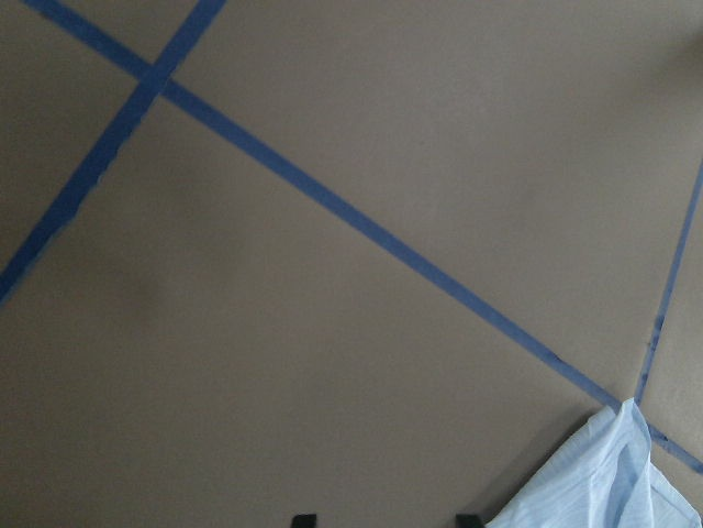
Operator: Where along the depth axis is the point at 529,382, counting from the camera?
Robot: Roughly 33.5cm
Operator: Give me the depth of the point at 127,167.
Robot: Roughly 22.3cm
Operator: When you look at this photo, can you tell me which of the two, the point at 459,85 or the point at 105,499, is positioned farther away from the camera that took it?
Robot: The point at 459,85
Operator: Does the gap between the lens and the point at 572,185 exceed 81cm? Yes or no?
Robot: No
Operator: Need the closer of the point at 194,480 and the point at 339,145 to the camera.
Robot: The point at 194,480
